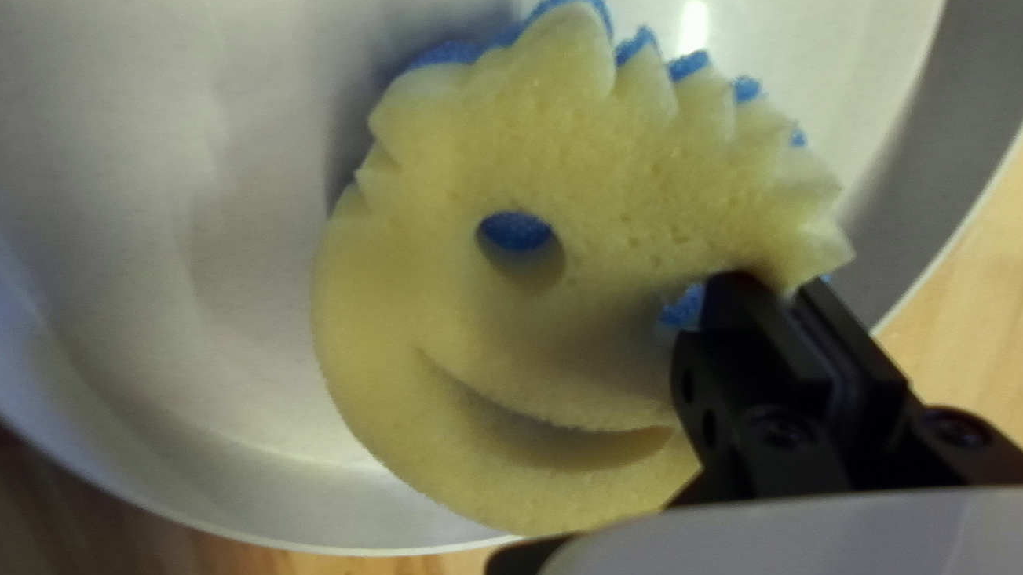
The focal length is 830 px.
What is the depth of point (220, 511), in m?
0.204
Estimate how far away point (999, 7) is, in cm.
18.9
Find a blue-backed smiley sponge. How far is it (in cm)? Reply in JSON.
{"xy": [614, 170], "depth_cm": 13.8}
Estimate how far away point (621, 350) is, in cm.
15.4
